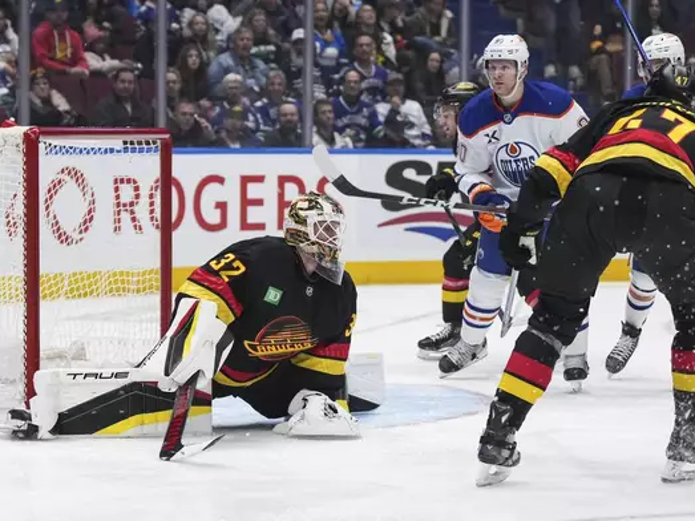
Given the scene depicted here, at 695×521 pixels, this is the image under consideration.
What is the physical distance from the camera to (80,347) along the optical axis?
9360 millimetres

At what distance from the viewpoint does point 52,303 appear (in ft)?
31.3

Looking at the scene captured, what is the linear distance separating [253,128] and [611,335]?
3641mm

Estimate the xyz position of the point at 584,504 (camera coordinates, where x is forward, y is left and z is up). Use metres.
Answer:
(6.47, -0.51, -0.53)

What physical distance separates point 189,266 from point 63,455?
294 inches

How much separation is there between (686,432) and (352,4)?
9408mm

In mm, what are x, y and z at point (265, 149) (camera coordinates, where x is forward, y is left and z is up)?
(15264, 419, 564)

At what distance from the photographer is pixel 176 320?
7374 millimetres

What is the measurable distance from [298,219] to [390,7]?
8.70 metres

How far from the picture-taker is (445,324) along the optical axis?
11.4 metres

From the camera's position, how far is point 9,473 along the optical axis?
23.0 feet

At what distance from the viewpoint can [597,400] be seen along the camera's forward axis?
9335 mm

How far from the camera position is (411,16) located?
53.4 ft

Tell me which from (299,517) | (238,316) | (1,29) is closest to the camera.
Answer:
(299,517)

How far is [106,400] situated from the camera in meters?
7.79

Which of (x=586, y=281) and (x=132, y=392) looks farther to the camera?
(x=132, y=392)

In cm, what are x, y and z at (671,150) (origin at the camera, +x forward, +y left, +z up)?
(657, -71, 24)

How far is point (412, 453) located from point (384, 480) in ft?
2.10

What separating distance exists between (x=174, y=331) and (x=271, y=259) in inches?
18.8

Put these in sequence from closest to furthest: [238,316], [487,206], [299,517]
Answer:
[299,517] → [238,316] → [487,206]

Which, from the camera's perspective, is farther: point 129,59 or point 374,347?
point 129,59

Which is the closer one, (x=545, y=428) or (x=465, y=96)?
(x=545, y=428)

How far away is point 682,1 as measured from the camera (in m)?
17.1
